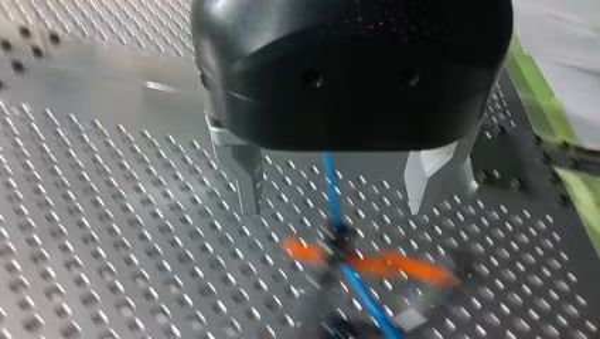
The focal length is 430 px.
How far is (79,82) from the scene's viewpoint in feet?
1.26

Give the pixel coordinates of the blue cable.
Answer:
(329, 185)

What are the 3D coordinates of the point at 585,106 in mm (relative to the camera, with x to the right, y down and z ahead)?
(337, -92, 519)

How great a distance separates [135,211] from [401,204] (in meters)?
0.20

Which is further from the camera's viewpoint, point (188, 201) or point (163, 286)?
point (188, 201)

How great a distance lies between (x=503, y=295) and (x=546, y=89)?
0.35 metres

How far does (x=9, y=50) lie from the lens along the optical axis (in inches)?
15.79

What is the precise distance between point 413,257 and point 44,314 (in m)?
0.23

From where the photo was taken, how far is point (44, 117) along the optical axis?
342 millimetres

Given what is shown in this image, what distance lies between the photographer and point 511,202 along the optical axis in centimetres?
36.4

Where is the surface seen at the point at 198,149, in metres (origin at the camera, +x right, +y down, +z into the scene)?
(-0.086, -0.027, 0.347)

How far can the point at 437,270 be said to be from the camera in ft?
0.98

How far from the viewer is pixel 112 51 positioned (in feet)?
1.41

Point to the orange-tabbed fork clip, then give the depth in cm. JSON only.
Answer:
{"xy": [368, 259], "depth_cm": 29.5}

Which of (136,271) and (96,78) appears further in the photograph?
(96,78)

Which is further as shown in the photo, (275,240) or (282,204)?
(282,204)

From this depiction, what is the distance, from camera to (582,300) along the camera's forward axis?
0.990 ft

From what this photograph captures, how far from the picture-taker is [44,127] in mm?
334

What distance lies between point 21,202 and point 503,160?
0.39 m
